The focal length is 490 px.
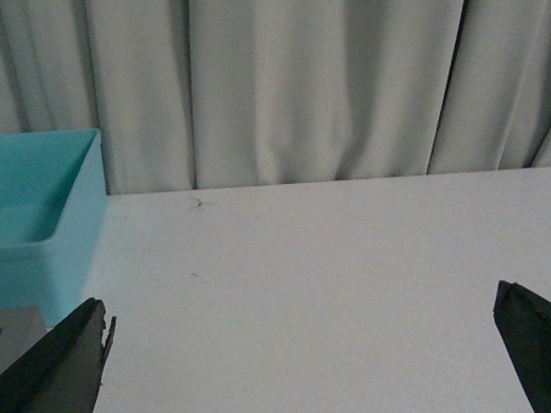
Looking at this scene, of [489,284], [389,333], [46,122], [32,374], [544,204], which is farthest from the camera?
[544,204]

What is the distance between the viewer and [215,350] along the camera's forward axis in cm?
42.7

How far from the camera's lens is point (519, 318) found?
97 millimetres

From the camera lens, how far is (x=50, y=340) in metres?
0.081

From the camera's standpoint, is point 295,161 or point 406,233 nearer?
point 406,233

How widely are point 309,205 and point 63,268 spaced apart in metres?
0.318

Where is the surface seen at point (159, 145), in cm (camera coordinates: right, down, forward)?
(-14.9, -7.8, 60.9)

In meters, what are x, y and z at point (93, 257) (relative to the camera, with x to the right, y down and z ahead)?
(-0.202, 0.057, 0.528)

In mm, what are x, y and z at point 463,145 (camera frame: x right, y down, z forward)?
(257, -84, 680)

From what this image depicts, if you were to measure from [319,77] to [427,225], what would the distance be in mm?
223

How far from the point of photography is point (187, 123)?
1.982 feet

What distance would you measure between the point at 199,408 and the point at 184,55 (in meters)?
0.382

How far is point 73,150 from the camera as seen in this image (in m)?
0.573

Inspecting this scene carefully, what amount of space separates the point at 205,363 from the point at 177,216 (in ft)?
0.757

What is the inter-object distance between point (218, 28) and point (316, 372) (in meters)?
0.367

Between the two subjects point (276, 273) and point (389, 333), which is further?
point (276, 273)

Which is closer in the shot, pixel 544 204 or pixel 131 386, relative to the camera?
pixel 131 386

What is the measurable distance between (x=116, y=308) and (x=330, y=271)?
22.2 centimetres

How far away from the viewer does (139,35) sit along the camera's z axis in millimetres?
524

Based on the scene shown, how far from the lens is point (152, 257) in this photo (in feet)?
1.745

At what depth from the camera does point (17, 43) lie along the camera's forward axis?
1.659 feet

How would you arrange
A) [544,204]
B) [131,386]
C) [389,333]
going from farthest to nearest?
[544,204], [389,333], [131,386]

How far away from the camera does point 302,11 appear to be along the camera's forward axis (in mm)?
553
